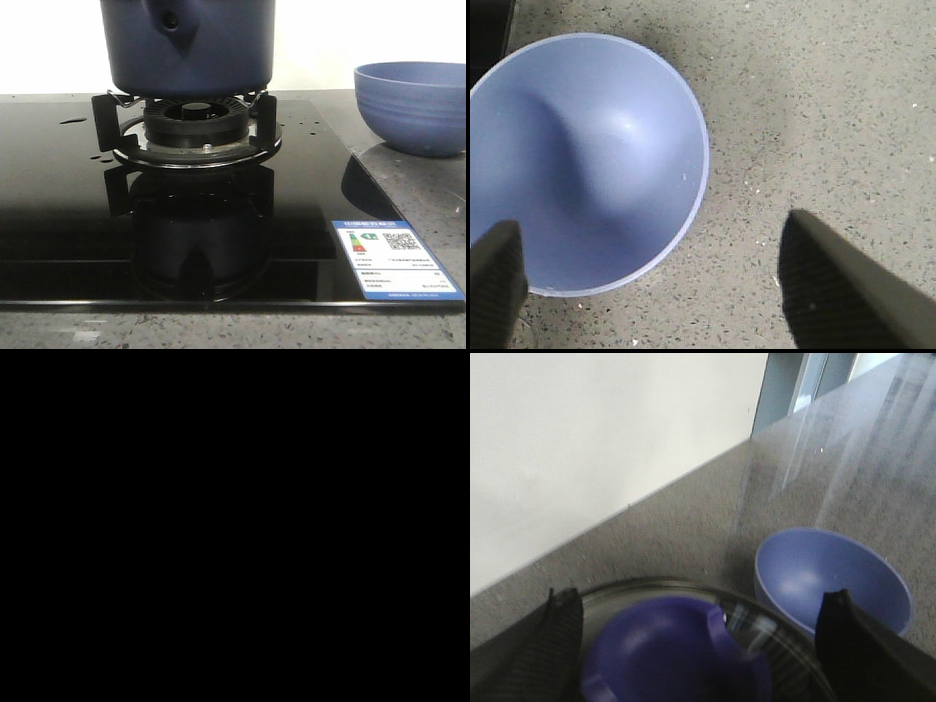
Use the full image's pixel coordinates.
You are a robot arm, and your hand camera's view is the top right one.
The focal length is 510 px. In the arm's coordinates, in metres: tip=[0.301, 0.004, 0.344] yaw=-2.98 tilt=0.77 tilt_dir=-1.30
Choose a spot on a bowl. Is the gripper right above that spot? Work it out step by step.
Bowl: pixel (575, 161)
Spot straight below the gripper: (693, 300)
Error right in the image ≈ -0.074 m
Error up in the image ≈ 0.089 m
Image right, in the arm's axes = (cos(yaw), sin(yaw)) = (cos(-2.98), sin(-2.98)) = (-0.987, -0.161)
Image up, in the arm's axes = (-sin(yaw), cos(yaw)) = (0.161, -0.987)
Move = error right × image right + error up × image up = -0.074 × (-0.987, -0.161) + 0.089 × (0.161, -0.987) = (0.087, -0.076) m
Goal = tip + move = (0.301, 0.004) + (0.087, -0.076) = (0.388, -0.072) m
Length of the move = √(0.087² + (-0.076)²) = 0.116 m
Lined up (within 0.02 m)? 0.116 ≥ 0.02, so no
